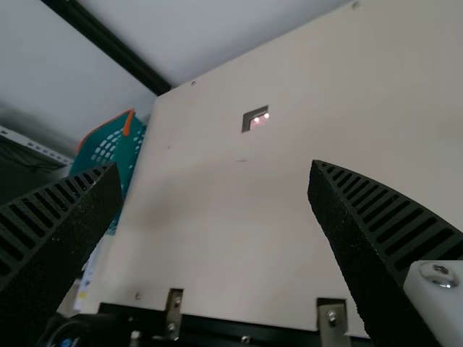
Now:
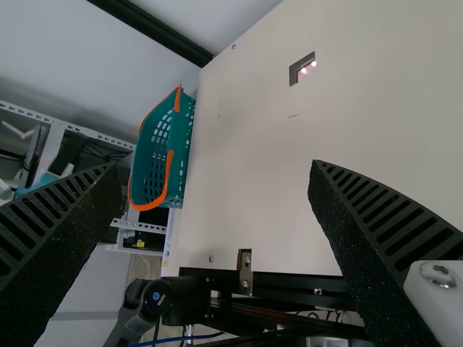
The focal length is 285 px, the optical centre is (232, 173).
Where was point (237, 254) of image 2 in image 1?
[167, 294]
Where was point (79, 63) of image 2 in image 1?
[23, 63]
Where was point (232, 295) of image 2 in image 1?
[154, 337]
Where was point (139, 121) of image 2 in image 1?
[81, 135]
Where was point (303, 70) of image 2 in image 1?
[256, 119]
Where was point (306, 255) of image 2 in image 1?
[238, 301]
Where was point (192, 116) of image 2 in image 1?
[140, 141]
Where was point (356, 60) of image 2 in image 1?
[303, 121]
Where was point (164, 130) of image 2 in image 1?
[107, 150]
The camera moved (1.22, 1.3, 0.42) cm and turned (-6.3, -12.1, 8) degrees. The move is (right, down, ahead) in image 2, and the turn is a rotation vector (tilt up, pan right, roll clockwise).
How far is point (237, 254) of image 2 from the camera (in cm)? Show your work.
In image 1: (167, 294)
Lens distortion: small
Without the rotation = (167, 294) rotated by (6.3, 12.1, -8) degrees = (244, 260)
Disparity in x = 244 - 237 = 7 px, too small to triangulate
Depth ≈ 55.9 cm
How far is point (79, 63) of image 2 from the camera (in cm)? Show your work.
In image 1: (23, 63)
Lens distortion: small
Without the rotation = (23, 63) rotated by (6.3, 12.1, -8) degrees = (84, 66)
Disparity in x = 84 - 79 = 5 px, too small to triangulate
Depth ≈ 100.0 cm
